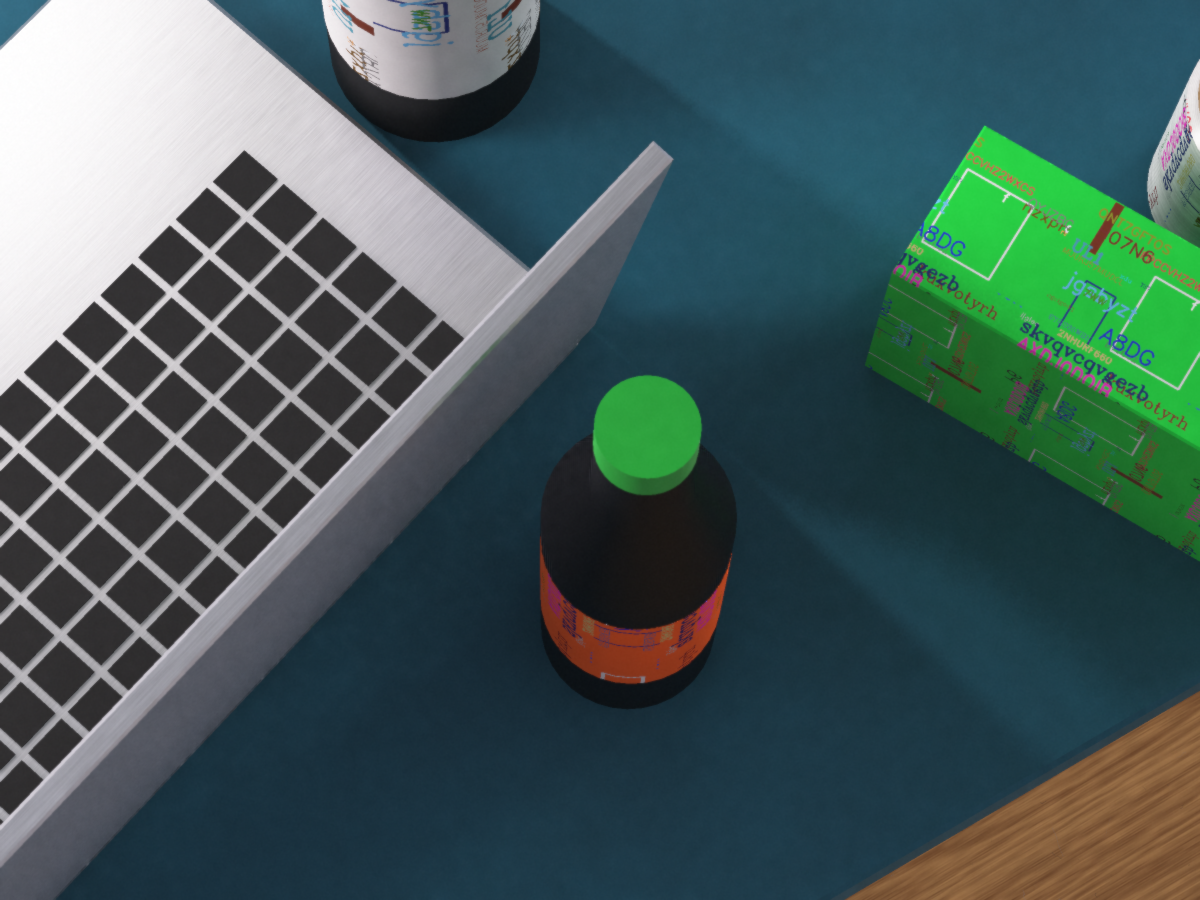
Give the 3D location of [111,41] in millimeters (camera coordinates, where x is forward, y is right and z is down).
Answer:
(1214, -174, -146)

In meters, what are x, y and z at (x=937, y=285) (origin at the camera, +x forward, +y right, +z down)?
(1.101, 0.109, -0.053)

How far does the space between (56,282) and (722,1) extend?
26.1cm

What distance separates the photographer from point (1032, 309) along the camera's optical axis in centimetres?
109.9

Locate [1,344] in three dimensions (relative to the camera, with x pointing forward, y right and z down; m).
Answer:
(1.181, -0.208, -0.037)

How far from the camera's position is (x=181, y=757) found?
1.13 m

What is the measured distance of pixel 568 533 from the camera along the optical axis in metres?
1.02

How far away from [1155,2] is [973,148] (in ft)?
0.53

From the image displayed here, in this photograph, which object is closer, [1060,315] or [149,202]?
[1060,315]

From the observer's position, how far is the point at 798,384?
119.4 cm

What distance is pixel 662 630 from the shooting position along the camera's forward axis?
41.53 inches

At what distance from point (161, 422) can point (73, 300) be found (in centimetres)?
5.5

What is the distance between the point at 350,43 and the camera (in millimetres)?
1160

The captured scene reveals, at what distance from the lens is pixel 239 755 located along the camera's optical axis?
45.39 inches

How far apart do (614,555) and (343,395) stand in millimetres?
201

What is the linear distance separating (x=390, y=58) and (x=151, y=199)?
4.26 inches

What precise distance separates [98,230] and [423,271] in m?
0.12

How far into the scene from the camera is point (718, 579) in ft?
3.42

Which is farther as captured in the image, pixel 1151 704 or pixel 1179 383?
pixel 1151 704

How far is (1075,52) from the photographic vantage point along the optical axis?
1.23 meters
